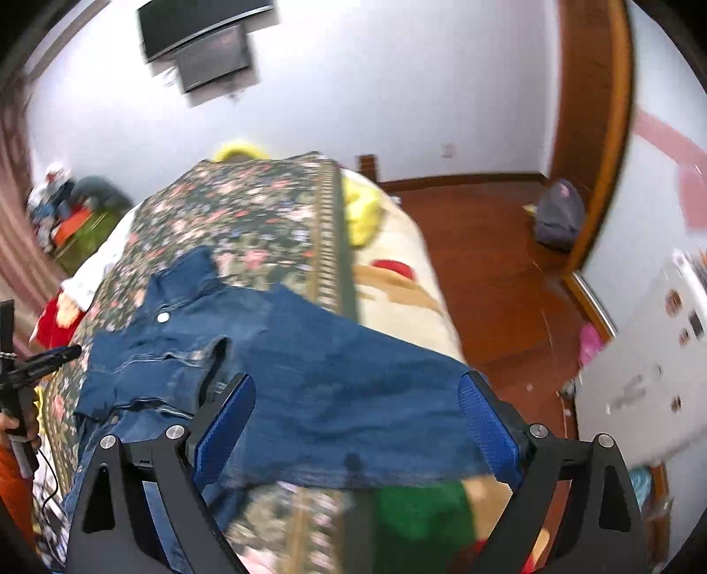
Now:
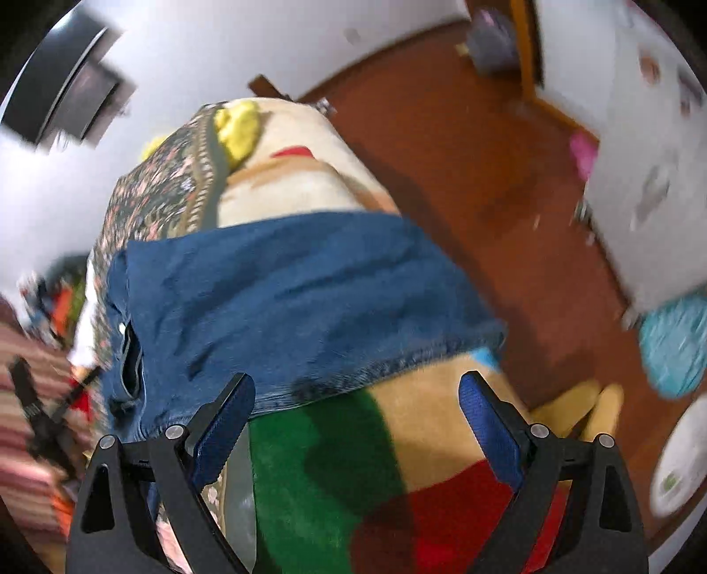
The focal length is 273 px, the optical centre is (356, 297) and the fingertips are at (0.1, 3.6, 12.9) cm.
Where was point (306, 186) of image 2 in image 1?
[432, 325]
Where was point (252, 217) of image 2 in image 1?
[395, 333]
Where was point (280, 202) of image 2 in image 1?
[415, 330]
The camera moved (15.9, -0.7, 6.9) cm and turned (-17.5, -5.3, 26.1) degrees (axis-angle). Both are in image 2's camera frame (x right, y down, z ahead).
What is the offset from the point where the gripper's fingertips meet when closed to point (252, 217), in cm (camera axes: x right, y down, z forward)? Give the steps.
Same point in image 1: (395, 333)
Lens distortion: small
Without the rotation = (395, 333) rotated by (17.5, 5.3, -26.1) degrees = (415, 224)
Parallax in x = 415 − 252 = 163 px
Pixels from centre = 415 − 356 = 59 px
Depth = (focal length × move right − pixels from centre × move ahead) / parallax = (273 × 15.9 − 59 × 6.9) / 163 = (4340.7 − 407.1) / 163 = 3933.6 / 163 = 24.1 cm
Right of the camera ≈ -10.1 cm
Down from the camera ≈ -7.8 cm
From the fingertips = (right, down, depth) − fingertips = (-10.1, -7.8, 24.1) − (0.1, 3.6, 12.9) = (-10.2, -11.4, 11.2) cm
Would closing now pinch that exact spot? no
